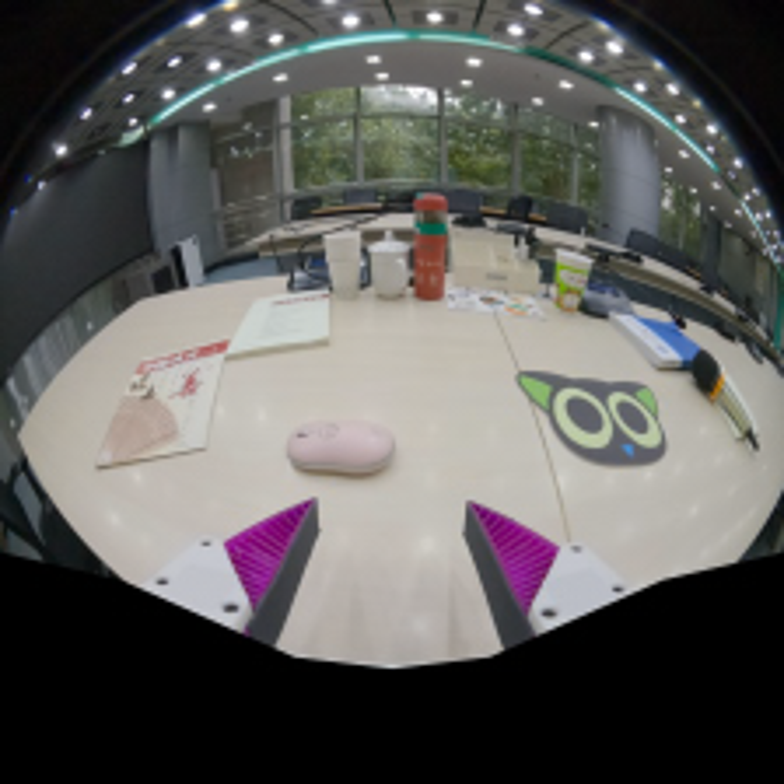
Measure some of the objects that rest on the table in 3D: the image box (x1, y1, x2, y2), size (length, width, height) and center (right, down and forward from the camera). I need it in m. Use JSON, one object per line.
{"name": "pink computer mouse", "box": [287, 420, 396, 476], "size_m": [0.100, 0.046, 0.029], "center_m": [-0.048, 0.056, 0.286]}

